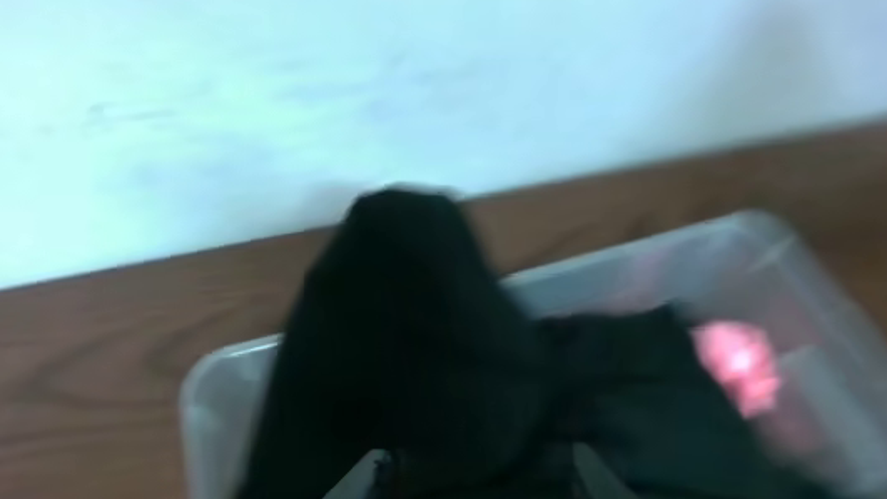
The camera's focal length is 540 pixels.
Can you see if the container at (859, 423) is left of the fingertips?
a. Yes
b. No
b. No
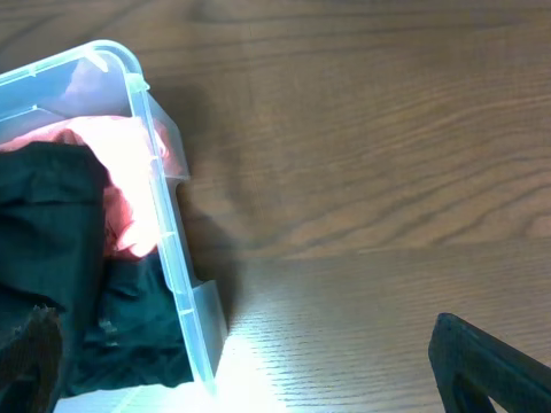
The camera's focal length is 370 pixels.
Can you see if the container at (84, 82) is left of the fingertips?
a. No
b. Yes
b. Yes
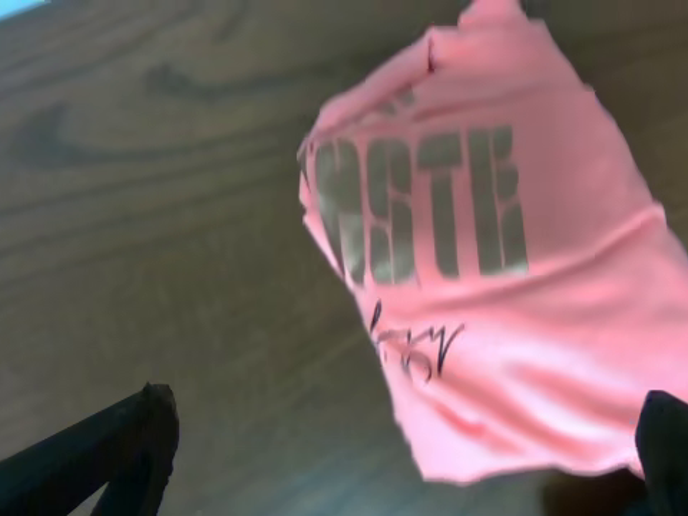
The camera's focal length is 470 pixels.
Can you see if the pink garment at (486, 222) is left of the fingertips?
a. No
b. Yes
a. No
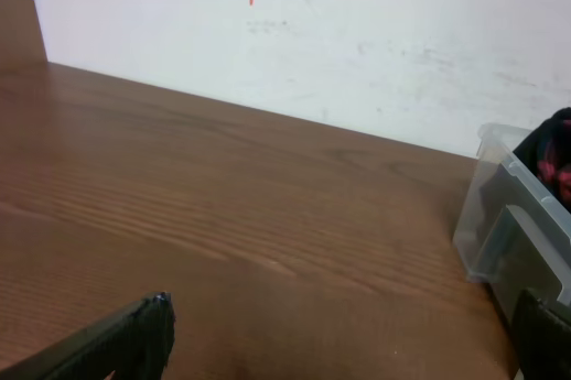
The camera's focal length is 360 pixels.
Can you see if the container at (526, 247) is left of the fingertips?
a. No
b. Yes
a. No
